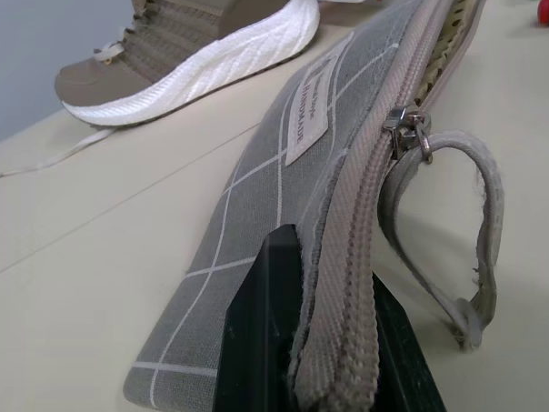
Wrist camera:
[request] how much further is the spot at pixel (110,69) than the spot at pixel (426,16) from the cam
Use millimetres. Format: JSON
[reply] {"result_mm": 223}
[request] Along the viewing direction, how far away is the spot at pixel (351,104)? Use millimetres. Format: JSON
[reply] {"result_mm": 110}
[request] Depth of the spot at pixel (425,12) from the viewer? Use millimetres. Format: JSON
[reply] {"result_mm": 109}
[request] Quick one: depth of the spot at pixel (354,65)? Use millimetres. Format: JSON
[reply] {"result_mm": 123}
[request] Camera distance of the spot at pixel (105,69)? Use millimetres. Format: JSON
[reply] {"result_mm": 332}
